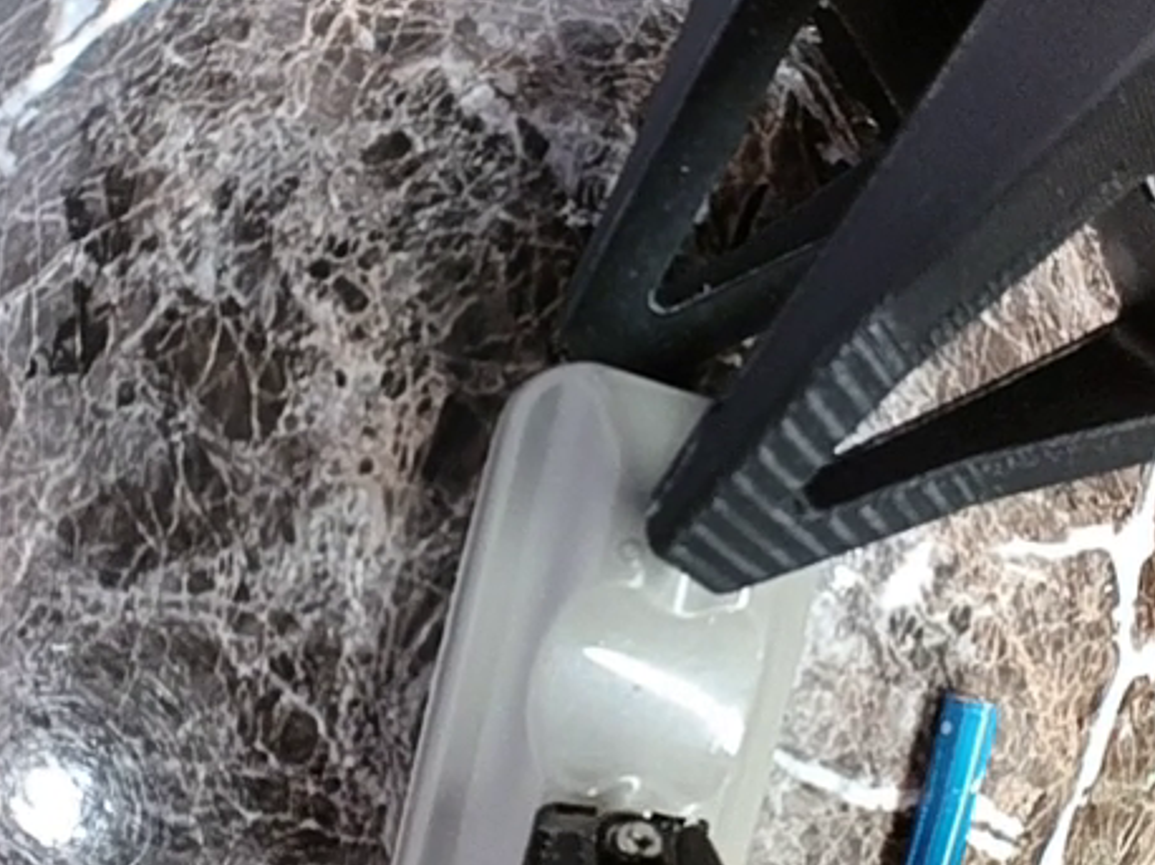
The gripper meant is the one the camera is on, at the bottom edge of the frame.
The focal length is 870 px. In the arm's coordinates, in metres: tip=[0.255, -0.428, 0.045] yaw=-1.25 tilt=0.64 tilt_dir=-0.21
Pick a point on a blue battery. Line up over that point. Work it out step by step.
Blue battery: pixel (967, 727)
Where the gripper would land: (632, 863)
Gap right in the picture ≈ 0.071 m
Gap up in the picture ≈ 0.003 m
Picture right, in the arm's axes = (cos(yaw), sin(yaw)) = (cos(-1.25), sin(-1.25)) = (0.315, -0.949)
Picture up, in the arm's axes = (-sin(yaw), cos(yaw)) = (0.949, 0.315)
Move = gap right · picture right + gap up · picture up = 0.071 · (0.315, -0.949) + 0.003 · (0.949, 0.315) = (0.025, -0.066) m
New position = tip + move = (0.255, -0.428) + (0.025, -0.066) = (0.280, -0.494) m
Distance to move = √(0.025² + (-0.066)²) = 0.071 m
Lined up already (within 0.02 m)? 0.071 ≥ 0.02, so no
